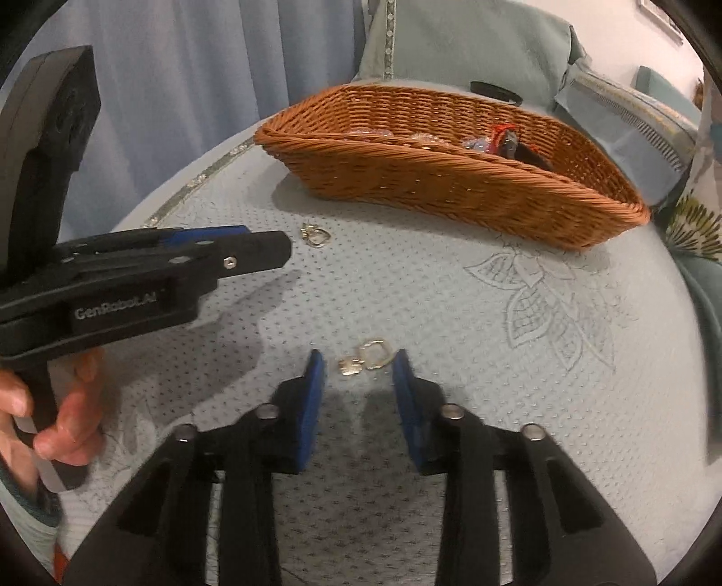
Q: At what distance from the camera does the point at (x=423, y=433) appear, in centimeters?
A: It's 7.3 cm away.
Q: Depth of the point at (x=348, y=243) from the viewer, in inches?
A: Close to 7.0 in.
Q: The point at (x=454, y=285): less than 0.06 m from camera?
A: No.
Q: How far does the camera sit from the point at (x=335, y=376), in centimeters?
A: Roughly 12.3 cm.
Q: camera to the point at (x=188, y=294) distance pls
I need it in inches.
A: Close to 2.9 in.
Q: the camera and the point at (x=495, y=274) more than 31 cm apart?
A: No.
